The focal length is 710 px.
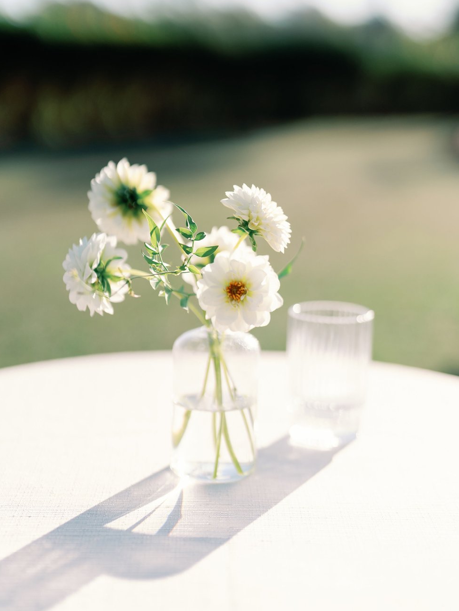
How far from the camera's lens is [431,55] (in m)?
11.5

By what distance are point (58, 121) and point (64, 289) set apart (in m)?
4.83

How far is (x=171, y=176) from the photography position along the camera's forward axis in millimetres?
7536

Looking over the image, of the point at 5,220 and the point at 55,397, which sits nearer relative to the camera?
the point at 55,397

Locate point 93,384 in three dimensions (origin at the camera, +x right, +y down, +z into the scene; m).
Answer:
(-0.20, 0.12, 1.05)

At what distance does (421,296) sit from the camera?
4469 mm

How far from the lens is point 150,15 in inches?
366

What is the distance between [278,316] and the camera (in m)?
4.03

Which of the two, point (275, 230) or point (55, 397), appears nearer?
point (275, 230)

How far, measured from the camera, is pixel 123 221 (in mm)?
789

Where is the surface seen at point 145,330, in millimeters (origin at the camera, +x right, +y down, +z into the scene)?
(-460, 134, 3859)

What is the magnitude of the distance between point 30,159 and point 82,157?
1.95 feet

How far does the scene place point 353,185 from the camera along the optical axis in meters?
7.62

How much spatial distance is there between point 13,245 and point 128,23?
486 centimetres

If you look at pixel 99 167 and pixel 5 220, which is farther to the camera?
pixel 99 167

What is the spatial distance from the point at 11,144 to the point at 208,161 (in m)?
2.37

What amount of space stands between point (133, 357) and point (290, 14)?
1088 cm

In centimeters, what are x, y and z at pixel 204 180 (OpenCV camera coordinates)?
(-26, -133, 751)

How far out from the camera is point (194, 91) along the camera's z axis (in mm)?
9474

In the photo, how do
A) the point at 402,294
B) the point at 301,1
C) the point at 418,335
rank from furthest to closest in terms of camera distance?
the point at 301,1
the point at 402,294
the point at 418,335

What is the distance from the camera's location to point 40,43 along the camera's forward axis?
8392 mm

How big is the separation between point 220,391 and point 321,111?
35.2ft

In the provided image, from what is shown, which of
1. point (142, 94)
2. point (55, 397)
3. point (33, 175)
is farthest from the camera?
point (142, 94)
